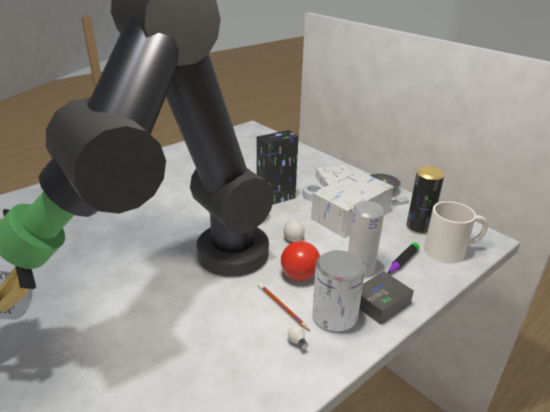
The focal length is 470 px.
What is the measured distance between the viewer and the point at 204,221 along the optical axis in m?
1.002

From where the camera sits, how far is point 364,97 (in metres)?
1.420

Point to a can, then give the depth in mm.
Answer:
[338,290], 690 mm

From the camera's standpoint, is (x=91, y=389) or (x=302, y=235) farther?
(x=302, y=235)

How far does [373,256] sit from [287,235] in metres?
0.178

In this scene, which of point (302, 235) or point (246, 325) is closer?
point (246, 325)

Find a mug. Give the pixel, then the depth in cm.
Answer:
[451,234], 86.1 cm

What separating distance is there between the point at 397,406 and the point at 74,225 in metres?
1.235

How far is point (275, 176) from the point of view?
1.029 meters

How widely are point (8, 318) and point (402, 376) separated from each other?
1422mm

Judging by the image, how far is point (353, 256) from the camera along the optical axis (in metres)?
0.726

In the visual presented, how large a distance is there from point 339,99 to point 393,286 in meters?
0.852

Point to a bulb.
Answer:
[297, 336]

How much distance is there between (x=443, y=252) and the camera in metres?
0.884

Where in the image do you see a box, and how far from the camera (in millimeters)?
(279, 163), 1017 millimeters

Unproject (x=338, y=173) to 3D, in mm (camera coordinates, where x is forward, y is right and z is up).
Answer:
(1145, 153, 78)

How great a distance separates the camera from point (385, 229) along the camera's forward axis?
0.988 m

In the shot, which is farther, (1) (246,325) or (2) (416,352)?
(2) (416,352)

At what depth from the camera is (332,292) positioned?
69.6 centimetres

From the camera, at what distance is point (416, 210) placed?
0.951 m

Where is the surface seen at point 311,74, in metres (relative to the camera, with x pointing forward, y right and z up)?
(1.551, 0.119, 0.432)
